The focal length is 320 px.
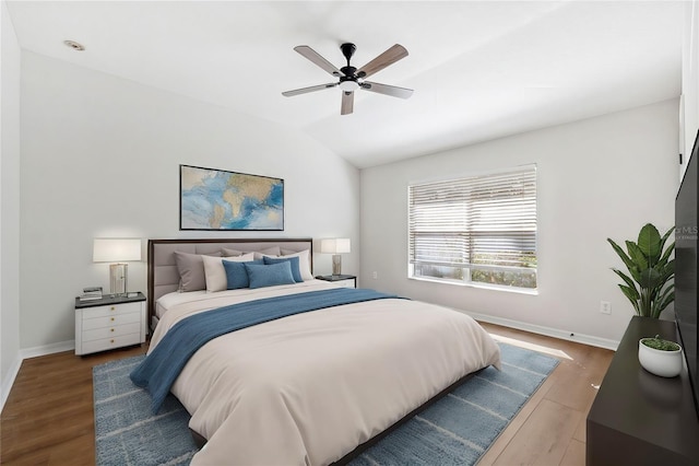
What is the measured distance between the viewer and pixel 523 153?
152 inches

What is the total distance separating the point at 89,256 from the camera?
10.6 feet

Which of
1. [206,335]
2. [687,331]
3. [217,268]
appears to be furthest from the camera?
[217,268]

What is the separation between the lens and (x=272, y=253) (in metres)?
4.23

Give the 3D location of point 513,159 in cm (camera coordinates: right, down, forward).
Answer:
(203, -91, 395)

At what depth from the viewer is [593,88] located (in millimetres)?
2984

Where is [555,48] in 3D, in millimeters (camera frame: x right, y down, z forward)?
(1682, -1503, 2617)

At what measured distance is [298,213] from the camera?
16.0ft

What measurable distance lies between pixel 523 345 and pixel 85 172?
15.8ft

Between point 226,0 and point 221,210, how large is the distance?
2.34 m

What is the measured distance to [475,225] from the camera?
436cm

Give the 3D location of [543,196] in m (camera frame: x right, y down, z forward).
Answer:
(2.24, -0.42, 3.71)

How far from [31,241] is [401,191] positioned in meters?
4.48

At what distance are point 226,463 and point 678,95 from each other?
4.36 metres

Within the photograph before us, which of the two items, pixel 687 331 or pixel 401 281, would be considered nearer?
pixel 687 331

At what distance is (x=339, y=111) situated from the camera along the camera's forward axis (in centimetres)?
420

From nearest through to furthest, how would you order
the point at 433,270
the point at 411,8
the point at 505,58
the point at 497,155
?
the point at 411,8, the point at 505,58, the point at 497,155, the point at 433,270

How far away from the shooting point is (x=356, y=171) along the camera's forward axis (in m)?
5.84

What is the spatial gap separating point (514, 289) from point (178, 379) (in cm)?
374

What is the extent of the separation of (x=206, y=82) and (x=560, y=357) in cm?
454

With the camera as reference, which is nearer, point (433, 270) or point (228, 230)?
point (228, 230)

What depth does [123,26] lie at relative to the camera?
8.60ft

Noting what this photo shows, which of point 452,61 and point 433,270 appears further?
point 433,270
